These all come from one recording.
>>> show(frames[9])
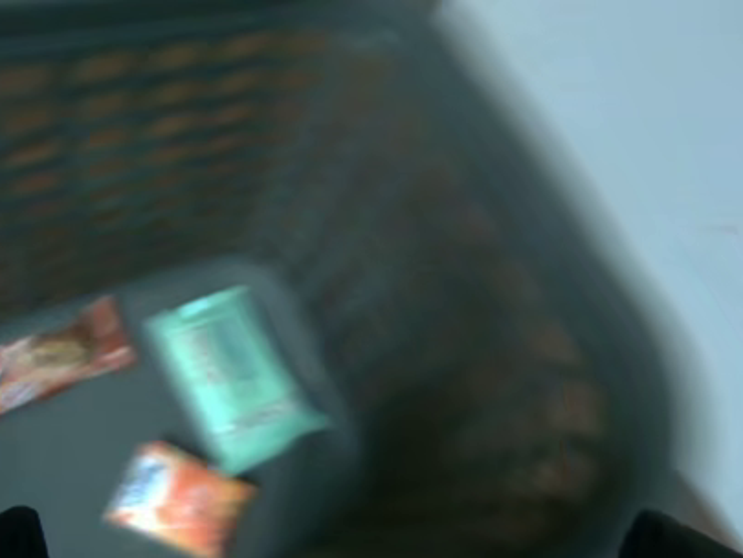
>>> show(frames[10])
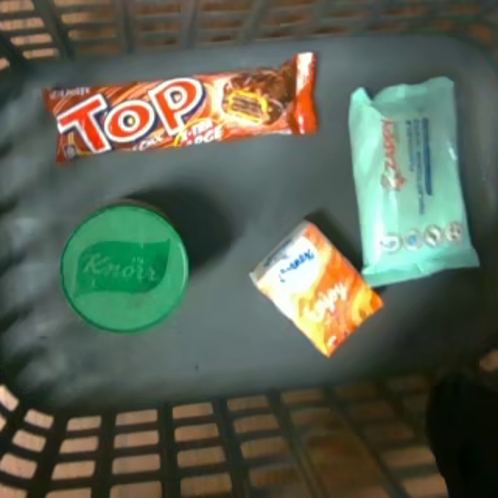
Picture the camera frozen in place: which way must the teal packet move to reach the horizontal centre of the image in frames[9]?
Right
